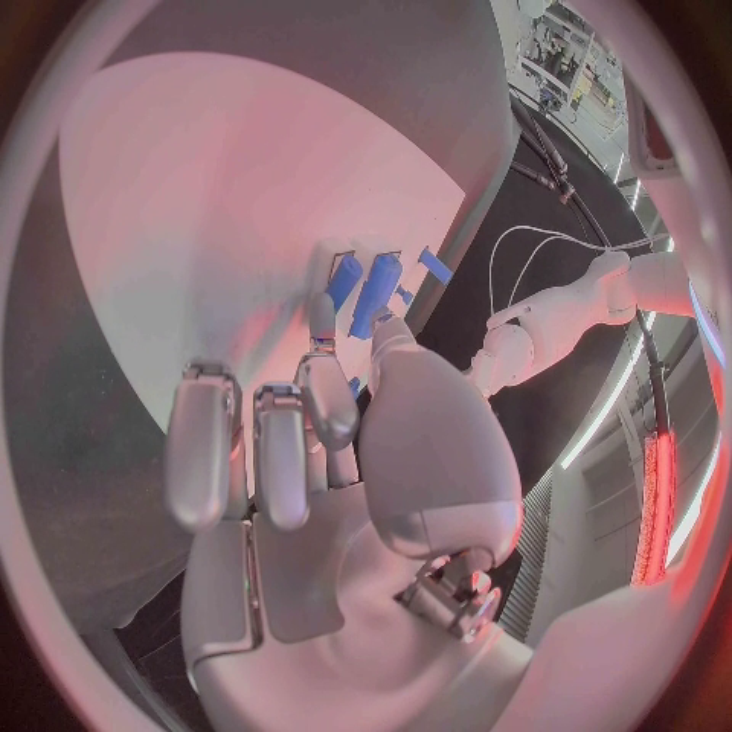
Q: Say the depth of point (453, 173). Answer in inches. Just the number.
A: 7.1
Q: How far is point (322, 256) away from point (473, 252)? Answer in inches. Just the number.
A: 26.9
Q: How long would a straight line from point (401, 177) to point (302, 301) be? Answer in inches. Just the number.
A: 4.0
